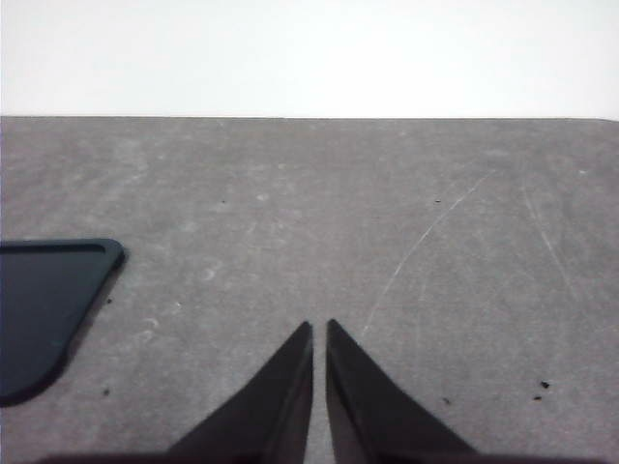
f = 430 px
In the left-right direction, the black tray near (44, 309) is displaced from the claw by 19.3cm to the left.
Measured along the approach axis, the fingertips are short of the black tray near (44, 309) by 16.4cm.
